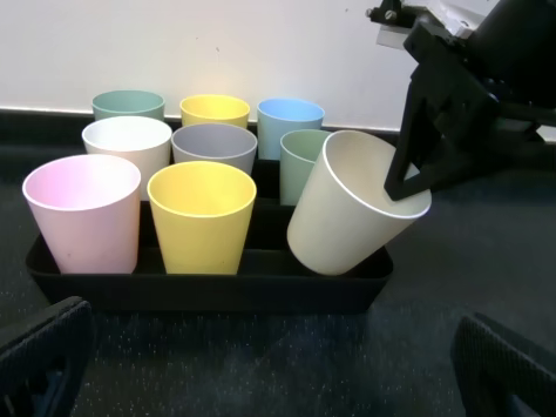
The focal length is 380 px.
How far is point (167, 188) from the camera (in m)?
0.30
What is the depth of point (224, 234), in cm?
27.1
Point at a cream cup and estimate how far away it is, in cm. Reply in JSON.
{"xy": [348, 206], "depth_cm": 23.8}
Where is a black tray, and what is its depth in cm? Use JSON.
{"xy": [203, 291], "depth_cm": 28.5}
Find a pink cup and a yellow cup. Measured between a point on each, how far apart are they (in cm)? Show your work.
Pink cup: at (83, 212), depth: about 24.8 cm
Yellow cup: at (199, 216), depth: about 25.5 cm
Offset in the image plane: about 7.5 cm
Depth offset = 25.5 - 24.8 = 0.7 cm
Distance = sqrt(offset in the image plane^2 + depth offset^2) = sqrt(7.5^2 + 0.7^2) = 7.5 cm
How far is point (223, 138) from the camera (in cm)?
38.5
